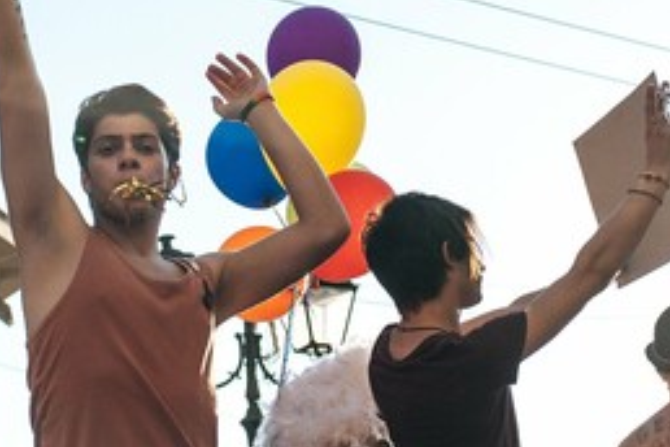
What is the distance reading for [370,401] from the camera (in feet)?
16.4

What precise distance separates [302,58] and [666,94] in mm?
4041

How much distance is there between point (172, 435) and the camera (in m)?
3.24

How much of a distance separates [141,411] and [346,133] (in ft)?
14.3

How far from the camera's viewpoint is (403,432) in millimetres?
3918

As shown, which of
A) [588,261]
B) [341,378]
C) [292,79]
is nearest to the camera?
[588,261]

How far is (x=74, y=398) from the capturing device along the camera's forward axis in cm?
320

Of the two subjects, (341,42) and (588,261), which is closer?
(588,261)

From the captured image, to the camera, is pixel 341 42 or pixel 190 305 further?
pixel 341 42

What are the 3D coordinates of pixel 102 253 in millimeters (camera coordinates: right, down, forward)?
(-411, 53, 3304)

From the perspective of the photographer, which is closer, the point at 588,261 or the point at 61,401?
the point at 61,401

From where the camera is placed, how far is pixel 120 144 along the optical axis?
3.43 metres

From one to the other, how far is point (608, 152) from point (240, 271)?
1.23 meters

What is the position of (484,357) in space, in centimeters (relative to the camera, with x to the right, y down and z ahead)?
(31, 28, 381)

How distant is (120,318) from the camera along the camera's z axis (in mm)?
3247

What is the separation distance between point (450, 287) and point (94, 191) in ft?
3.05

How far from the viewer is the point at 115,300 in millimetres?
3244

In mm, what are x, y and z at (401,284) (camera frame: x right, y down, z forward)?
(144, 133, 4033)

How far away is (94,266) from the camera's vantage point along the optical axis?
10.8 ft

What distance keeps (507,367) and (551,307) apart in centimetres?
16

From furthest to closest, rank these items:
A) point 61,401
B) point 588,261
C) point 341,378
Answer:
point 341,378 > point 588,261 > point 61,401

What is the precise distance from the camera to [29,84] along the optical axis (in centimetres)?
336

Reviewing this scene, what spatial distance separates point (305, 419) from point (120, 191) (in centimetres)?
172
